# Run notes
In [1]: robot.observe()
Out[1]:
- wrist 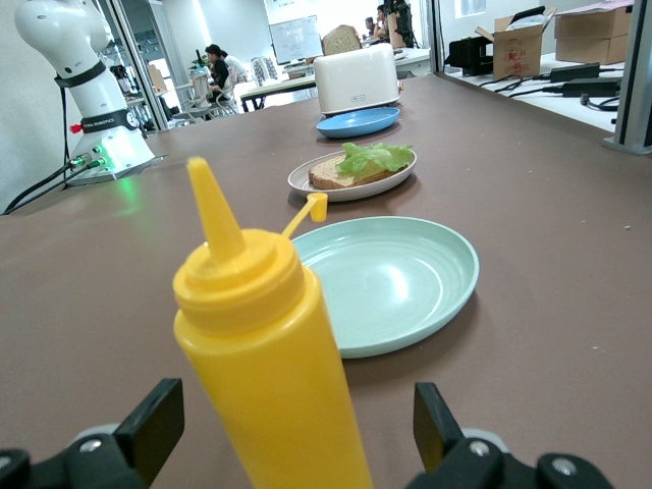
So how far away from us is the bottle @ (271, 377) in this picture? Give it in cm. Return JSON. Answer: {"value_cm": 10.9}
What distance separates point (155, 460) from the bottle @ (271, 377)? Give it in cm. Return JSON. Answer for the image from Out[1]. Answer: {"value_cm": 5.4}
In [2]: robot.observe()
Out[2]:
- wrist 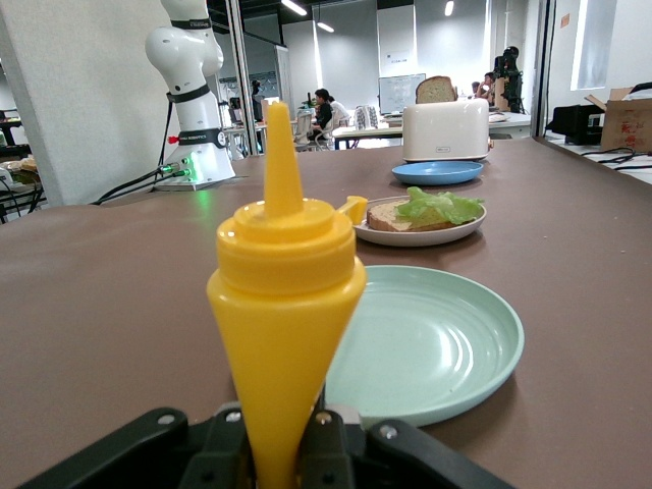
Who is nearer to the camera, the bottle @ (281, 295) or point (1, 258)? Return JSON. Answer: {"value": "bottle @ (281, 295)"}
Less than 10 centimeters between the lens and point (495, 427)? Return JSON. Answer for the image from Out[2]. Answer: {"value": false}
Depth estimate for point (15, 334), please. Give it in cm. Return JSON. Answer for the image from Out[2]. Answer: {"value_cm": 36.9}
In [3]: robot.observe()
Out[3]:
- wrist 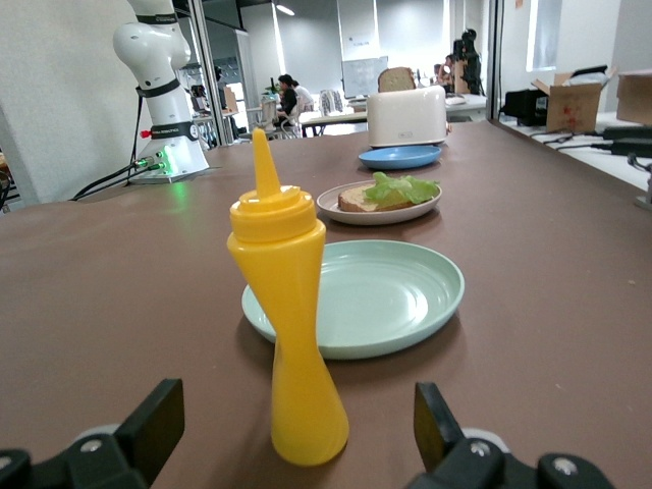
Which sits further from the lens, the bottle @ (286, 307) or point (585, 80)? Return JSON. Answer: {"value": "point (585, 80)"}
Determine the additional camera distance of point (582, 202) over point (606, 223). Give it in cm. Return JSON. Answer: {"value_cm": 8.2}
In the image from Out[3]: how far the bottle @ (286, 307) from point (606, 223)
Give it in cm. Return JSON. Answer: {"value_cm": 48.6}
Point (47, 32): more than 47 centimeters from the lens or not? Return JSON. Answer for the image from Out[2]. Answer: {"value": true}
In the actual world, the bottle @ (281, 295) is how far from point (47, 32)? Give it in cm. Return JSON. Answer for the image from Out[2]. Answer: {"value_cm": 126.6}
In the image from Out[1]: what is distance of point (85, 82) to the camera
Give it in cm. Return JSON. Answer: {"value_cm": 94.1}
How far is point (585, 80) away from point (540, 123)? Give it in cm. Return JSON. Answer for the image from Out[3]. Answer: {"value_cm": 19.8}
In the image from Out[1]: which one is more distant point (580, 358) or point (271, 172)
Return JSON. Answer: {"value": "point (271, 172)"}
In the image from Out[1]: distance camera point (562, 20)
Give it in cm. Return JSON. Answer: {"value_cm": 119.7}
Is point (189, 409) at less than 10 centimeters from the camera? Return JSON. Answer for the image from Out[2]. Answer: {"value": false}
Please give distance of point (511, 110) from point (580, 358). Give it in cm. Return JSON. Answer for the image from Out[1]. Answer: {"value_cm": 71.4}
